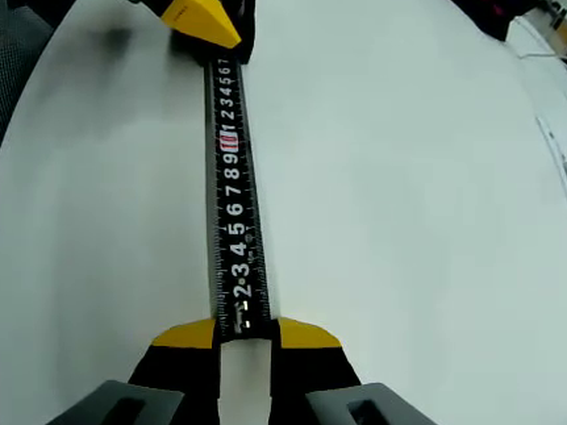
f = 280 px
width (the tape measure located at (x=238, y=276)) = 2.3cm.
